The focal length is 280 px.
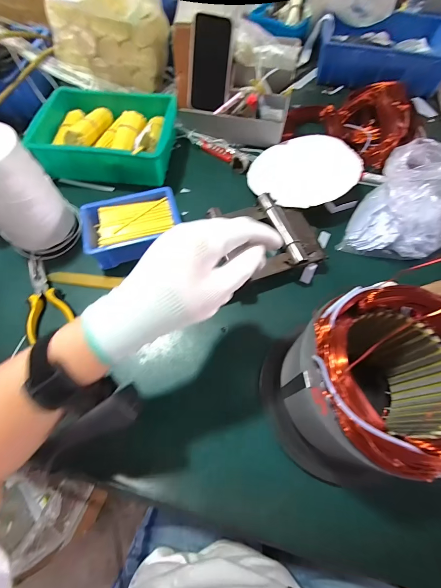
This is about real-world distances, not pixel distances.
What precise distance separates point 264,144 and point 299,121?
0.341 feet

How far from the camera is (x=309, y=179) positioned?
0.49 m

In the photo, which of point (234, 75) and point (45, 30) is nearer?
point (234, 75)

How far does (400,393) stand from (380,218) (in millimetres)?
280

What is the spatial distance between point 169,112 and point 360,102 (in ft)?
1.25

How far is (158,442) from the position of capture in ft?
1.16

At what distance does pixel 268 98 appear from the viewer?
20.77 inches

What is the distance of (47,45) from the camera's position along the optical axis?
0.59 metres

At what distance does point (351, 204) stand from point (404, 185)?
0.344ft

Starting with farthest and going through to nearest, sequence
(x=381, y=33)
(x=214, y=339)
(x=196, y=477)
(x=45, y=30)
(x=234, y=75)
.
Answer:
1. (x=381, y=33)
2. (x=45, y=30)
3. (x=234, y=75)
4. (x=214, y=339)
5. (x=196, y=477)

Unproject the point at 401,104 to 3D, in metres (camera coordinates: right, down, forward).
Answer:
(0.368, -0.385, 0.556)

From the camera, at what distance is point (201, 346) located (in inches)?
15.83

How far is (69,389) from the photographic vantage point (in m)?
0.22

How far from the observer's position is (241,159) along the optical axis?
52.6cm

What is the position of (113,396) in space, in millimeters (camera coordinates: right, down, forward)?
(-92, 89, 242)

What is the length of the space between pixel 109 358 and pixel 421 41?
103.1 cm

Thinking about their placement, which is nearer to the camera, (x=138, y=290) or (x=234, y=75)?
(x=138, y=290)

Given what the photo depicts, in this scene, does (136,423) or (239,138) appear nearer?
(136,423)

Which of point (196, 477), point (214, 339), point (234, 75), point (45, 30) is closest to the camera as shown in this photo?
point (196, 477)

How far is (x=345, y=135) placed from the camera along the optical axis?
0.57 meters

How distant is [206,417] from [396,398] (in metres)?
0.23

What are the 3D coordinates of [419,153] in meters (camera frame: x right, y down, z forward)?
(0.340, -0.240, 0.466)

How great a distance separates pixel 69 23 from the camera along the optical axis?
1.832 ft
